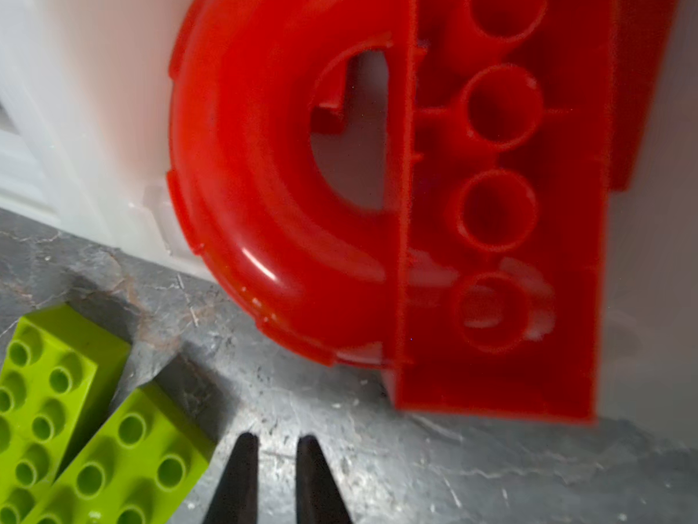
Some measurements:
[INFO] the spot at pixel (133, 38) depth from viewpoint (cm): 6.4
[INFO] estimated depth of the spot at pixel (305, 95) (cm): 7.7
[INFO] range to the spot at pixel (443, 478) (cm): 13.2
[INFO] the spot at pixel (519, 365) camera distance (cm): 7.7
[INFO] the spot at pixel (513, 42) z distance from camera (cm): 6.6
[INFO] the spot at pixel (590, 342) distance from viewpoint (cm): 7.1
